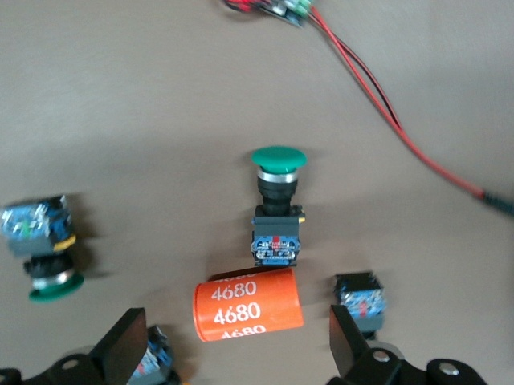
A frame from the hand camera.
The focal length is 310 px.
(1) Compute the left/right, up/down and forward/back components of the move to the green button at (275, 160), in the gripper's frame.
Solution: It's 1 in right, 3 in up and 2 in forward.
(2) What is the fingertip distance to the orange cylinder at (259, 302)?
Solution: Around 3 in to the orange cylinder at (259, 302).
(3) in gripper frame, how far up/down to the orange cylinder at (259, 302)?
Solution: Move the gripper 1 in down.
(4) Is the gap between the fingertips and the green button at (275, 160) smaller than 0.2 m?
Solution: Yes
